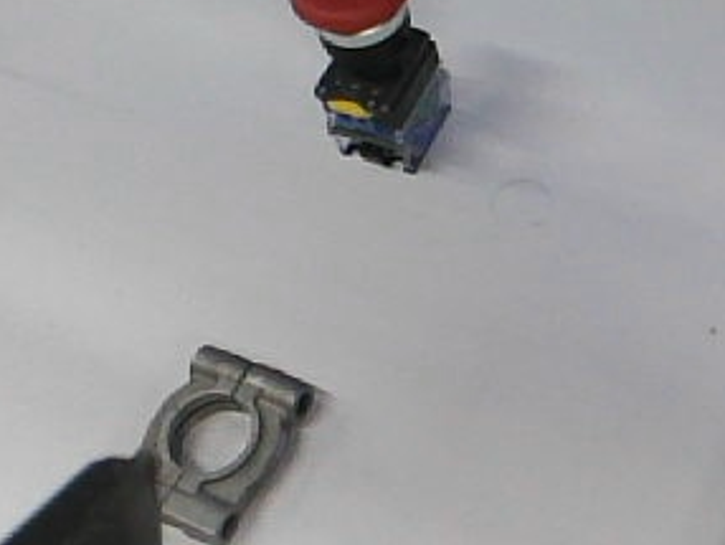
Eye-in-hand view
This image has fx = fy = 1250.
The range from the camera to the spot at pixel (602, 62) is 17.0 inches.
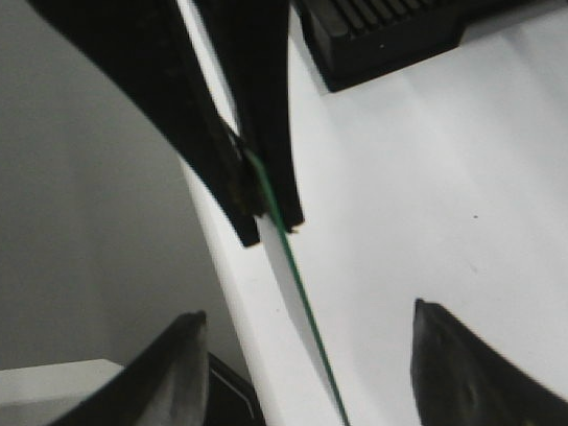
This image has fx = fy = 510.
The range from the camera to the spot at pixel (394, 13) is 12.6 inches.
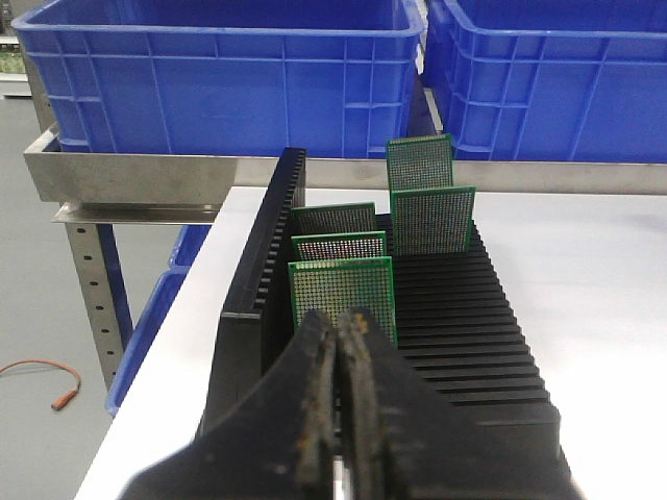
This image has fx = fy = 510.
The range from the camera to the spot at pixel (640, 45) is 20.5 inches.
